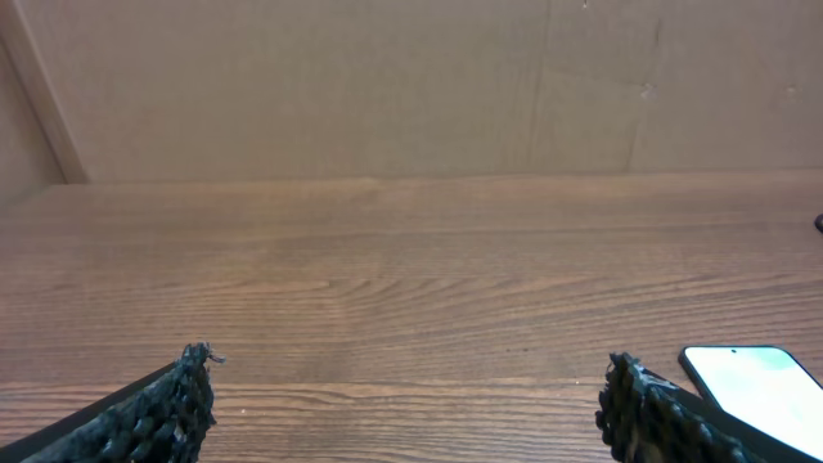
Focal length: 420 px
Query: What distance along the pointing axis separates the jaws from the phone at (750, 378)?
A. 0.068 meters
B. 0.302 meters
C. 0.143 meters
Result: C.
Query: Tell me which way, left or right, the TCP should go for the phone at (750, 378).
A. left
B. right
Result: B.
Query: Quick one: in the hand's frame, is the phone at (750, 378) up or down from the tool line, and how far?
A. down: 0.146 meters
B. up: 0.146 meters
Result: A.
